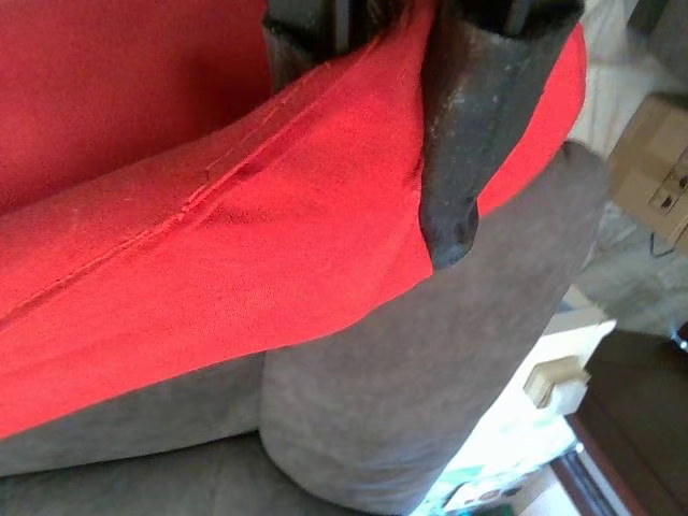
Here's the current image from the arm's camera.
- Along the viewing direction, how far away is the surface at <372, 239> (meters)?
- 0.068 meters.
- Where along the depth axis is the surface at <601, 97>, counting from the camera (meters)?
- 0.917 meters.
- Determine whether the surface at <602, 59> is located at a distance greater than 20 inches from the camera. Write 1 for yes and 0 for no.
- 1
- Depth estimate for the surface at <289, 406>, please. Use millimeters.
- 521 millimeters.
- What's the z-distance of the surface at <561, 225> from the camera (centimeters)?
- 32.1 centimeters.
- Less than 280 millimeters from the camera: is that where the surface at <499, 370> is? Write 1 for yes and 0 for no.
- 0
